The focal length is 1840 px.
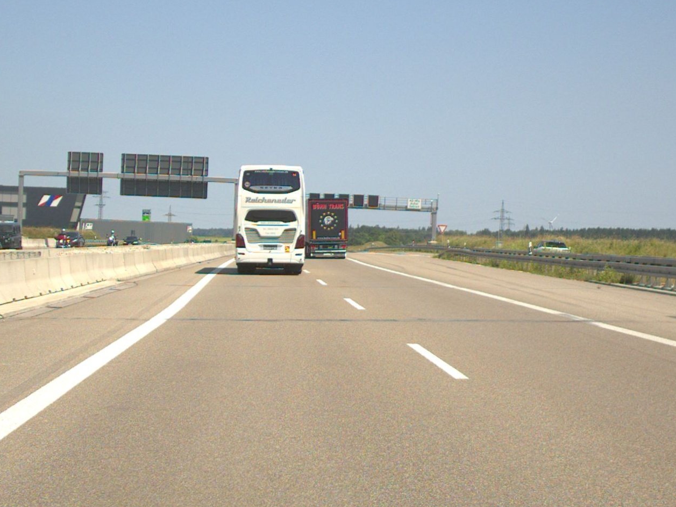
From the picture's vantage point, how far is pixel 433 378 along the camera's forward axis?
764 inches

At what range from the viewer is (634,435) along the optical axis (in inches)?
563

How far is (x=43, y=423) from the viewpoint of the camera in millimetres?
14626

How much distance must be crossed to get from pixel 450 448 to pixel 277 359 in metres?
9.01

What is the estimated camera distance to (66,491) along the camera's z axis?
10908 millimetres

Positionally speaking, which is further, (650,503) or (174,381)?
(174,381)

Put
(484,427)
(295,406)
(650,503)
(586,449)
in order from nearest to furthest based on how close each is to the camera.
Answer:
(650,503) → (586,449) → (484,427) → (295,406)

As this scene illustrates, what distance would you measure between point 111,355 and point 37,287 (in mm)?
14524

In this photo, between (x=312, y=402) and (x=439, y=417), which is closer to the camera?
(x=439, y=417)

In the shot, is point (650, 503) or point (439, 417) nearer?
point (650, 503)

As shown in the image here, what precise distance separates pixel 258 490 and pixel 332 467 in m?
1.24

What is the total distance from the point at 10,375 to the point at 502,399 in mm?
5420

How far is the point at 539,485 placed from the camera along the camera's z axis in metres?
11.3

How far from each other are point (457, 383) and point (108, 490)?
324 inches

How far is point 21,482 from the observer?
11.2m

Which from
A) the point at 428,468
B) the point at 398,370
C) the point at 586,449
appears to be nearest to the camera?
the point at 428,468

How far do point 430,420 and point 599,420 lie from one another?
1.43 m

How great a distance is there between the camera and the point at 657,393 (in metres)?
18.1

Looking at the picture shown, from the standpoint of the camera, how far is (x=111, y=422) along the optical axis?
14762 millimetres

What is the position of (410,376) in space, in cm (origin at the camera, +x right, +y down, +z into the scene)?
(78, 131, 1971)

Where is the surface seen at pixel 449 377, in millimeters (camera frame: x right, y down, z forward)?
(1191, 1317, 19759)

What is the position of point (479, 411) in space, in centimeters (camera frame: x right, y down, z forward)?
(123, 136, 1603)

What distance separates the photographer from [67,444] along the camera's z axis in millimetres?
13312
